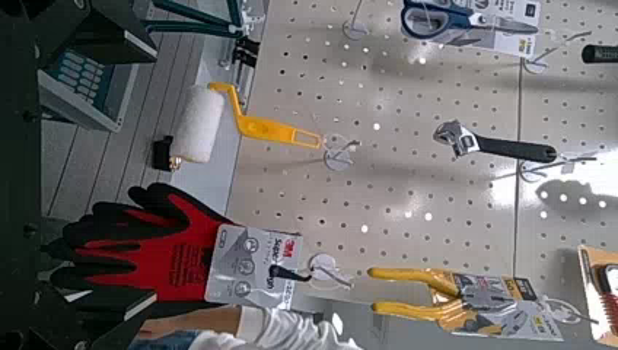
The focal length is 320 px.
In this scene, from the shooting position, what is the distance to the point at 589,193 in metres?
0.451

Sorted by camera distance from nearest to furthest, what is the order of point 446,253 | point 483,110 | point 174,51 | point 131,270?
point 131,270 < point 446,253 < point 483,110 < point 174,51

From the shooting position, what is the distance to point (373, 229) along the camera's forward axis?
420 mm

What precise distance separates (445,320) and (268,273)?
7.27 inches

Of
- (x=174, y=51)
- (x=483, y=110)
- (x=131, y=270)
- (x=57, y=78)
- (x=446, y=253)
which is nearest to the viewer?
(x=131, y=270)

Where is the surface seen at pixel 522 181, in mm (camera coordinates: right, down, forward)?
(303, 6, 448)

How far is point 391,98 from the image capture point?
1.495 feet

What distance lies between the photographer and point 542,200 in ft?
1.459

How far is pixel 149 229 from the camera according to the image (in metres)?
0.304

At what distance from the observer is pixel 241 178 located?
1.376 ft

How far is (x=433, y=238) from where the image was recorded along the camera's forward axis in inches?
16.70

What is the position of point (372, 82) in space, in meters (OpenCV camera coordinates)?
(0.090, -0.138, 0.458)

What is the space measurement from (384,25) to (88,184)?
21.97 inches

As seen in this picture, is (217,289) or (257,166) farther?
(257,166)

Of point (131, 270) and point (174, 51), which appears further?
point (174, 51)

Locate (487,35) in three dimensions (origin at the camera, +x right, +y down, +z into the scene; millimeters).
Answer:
(223, -179, 394)

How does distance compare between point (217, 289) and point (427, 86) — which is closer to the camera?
point (217, 289)

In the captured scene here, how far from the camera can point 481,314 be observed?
1.067 ft

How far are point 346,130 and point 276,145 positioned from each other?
0.100 meters

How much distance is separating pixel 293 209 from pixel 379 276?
0.464 feet

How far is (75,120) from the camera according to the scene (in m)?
0.302

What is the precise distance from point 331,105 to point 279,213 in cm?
16.8

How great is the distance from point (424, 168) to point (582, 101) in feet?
0.909
